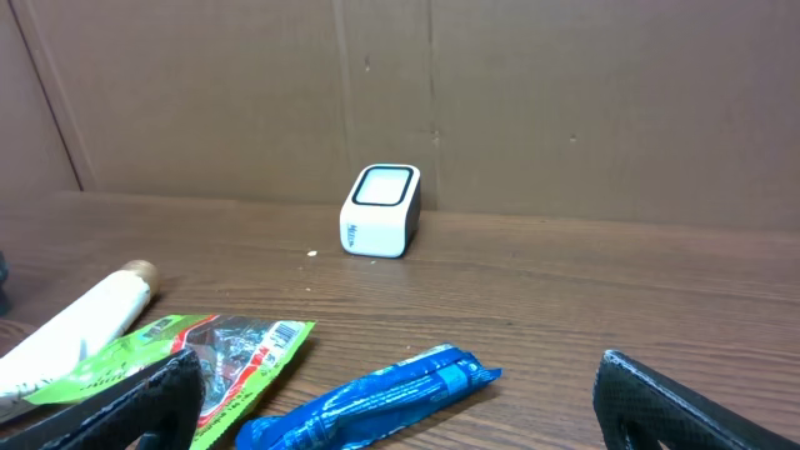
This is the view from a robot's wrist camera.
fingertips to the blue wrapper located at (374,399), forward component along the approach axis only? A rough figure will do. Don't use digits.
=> Thirteen centimetres.
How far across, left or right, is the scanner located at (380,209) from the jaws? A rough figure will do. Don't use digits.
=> Two centimetres to the left.
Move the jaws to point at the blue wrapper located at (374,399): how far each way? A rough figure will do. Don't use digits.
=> Two centimetres to the left, then fifteen centimetres down.
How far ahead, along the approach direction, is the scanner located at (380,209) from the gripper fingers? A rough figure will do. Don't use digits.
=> Forty-one centimetres.
